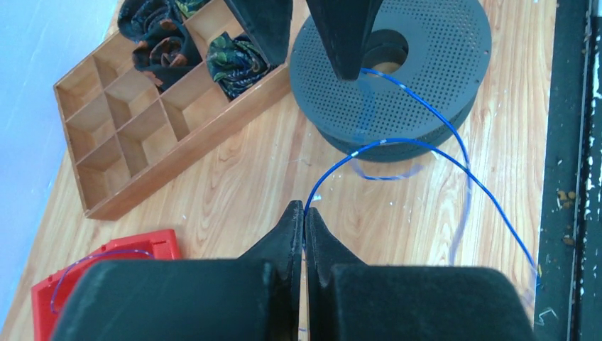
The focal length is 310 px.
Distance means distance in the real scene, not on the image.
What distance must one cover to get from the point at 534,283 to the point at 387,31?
0.927ft

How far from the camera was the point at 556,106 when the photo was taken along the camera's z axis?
30.9 centimetres

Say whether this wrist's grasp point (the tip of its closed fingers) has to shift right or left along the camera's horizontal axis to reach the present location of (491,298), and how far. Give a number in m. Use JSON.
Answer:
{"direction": "right", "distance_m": 0.020}

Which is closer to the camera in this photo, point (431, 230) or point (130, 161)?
point (431, 230)

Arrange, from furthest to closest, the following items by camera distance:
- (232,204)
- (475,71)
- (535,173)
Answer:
1. (232,204)
2. (535,173)
3. (475,71)

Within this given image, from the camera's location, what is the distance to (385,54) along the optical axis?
356 mm

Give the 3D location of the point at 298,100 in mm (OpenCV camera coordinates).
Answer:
(-8, -78, 328)

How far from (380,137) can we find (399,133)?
0.02m

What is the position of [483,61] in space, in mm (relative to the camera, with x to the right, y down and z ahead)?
(160, -101, 274)

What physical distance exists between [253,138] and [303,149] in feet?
0.25

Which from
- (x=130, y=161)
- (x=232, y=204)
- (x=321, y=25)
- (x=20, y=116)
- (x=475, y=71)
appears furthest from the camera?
(x=20, y=116)

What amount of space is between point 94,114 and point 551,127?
2.040ft

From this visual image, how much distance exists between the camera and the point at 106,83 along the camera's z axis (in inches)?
19.10

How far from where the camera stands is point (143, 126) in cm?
45.0

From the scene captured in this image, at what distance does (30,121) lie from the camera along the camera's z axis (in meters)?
0.49

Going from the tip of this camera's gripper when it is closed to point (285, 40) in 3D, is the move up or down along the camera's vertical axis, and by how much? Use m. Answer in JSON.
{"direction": "up", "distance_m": 0.089}

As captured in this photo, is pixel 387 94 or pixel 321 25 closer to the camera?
pixel 321 25

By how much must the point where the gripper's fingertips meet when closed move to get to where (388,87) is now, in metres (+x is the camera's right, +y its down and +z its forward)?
(0.081, -0.102, 0.149)

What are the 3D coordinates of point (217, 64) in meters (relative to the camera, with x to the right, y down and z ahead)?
(-0.110, -0.136, 0.380)

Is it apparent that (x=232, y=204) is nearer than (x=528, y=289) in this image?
No

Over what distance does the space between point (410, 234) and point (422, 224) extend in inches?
0.60

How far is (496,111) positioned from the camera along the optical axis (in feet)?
1.06

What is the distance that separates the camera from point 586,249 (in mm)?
273

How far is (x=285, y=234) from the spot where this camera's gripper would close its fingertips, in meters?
0.05

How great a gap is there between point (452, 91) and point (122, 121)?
0.46 m

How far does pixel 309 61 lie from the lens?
1.096 ft

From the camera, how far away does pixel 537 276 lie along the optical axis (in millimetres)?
284
